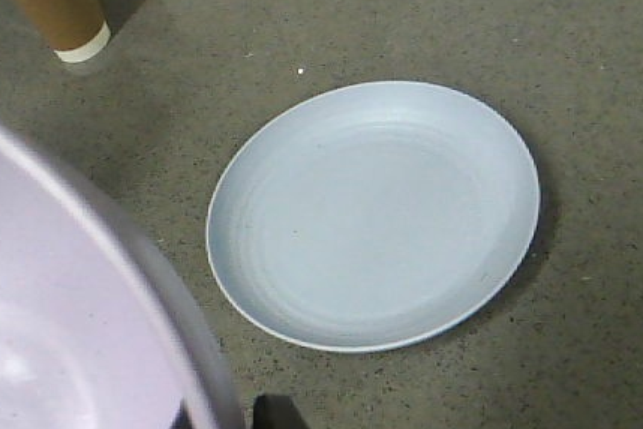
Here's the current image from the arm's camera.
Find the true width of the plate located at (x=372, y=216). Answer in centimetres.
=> ~22.1 cm
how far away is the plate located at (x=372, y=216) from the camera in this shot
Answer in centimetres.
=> ~52.2 cm
